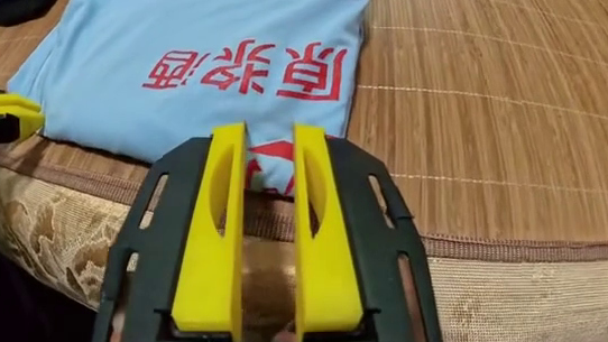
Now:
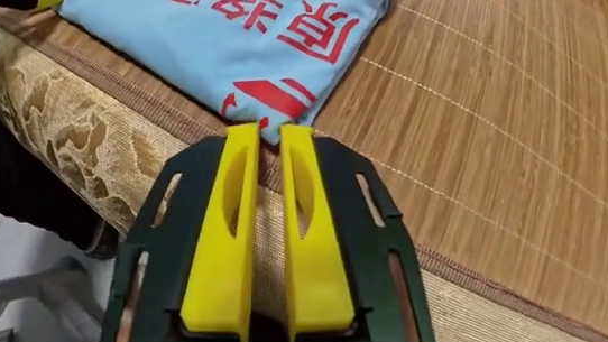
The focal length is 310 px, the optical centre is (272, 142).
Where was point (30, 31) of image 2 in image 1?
[21, 161]
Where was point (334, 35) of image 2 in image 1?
[329, 72]
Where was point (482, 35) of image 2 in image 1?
[458, 24]
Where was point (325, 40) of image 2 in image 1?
[323, 80]
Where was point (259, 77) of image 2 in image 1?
[273, 138]
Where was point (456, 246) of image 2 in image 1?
[527, 224]
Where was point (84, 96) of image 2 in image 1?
[93, 211]
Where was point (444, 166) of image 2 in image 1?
[482, 154]
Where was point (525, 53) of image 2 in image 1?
[502, 24]
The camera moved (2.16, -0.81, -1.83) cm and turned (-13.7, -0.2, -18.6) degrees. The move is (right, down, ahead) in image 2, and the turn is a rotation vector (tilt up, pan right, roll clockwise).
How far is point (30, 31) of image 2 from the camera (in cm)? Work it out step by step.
In image 1: (21, 161)
Lens distortion: too large to triangulate
Depth ≈ 30.0 cm
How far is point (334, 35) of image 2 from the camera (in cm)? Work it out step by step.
In image 1: (329, 72)
Lens distortion: small
Without the rotation = (329, 72) rotated by (13.7, 0.2, 18.6) degrees = (368, 14)
Disparity in x = 368 − 334 = 34 px
Pixels from centre = 368 − 272 = 96 px
Depth = (focal length × move right − pixels from centre × move ahead) ÷ disparity = (310 × 2.16 − 96 × (-1.83)) ÷ 34 = (669.6 − (-175.68)) ÷ 34 = 845.28 ÷ 34 = 24.9 cm
